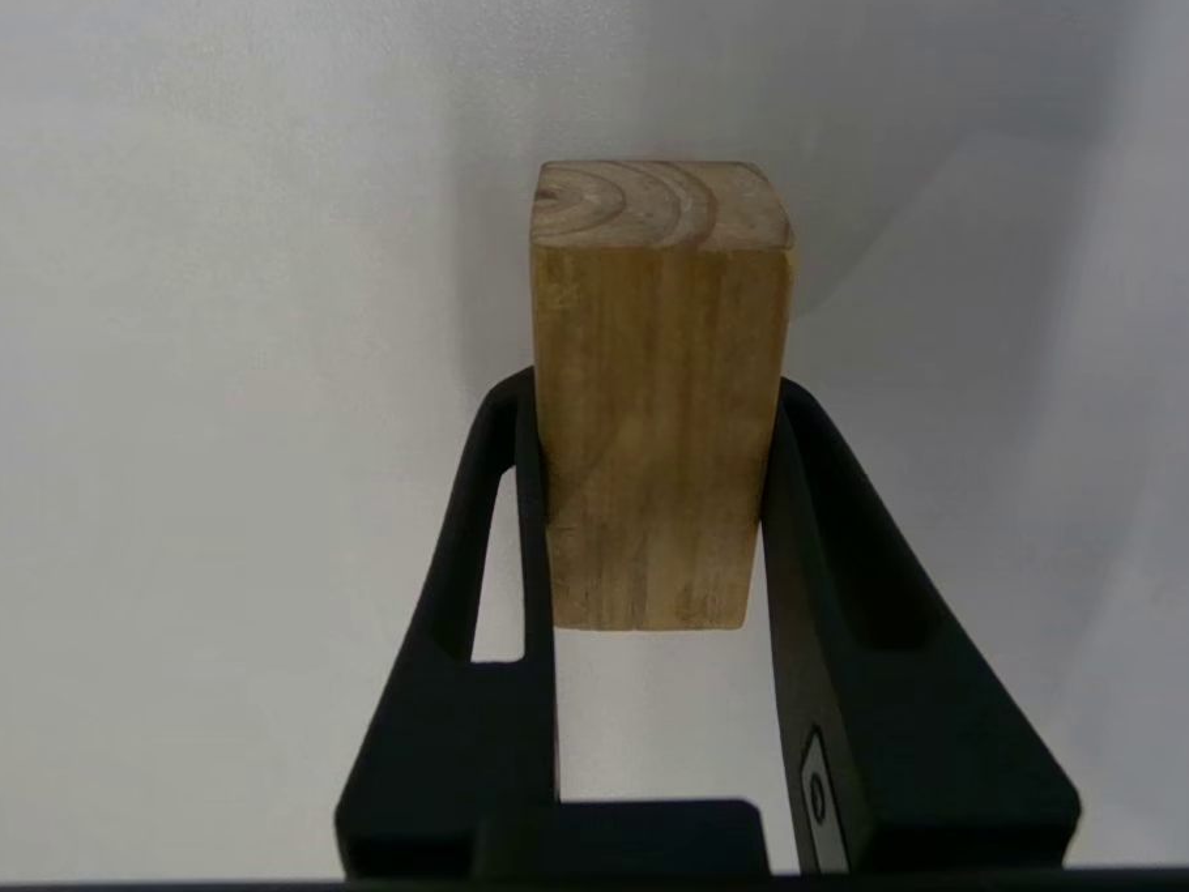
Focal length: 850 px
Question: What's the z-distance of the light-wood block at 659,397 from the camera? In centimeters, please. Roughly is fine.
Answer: 10 cm

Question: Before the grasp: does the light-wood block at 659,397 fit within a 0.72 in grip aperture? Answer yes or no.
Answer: No

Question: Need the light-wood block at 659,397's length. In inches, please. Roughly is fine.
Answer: 3 in

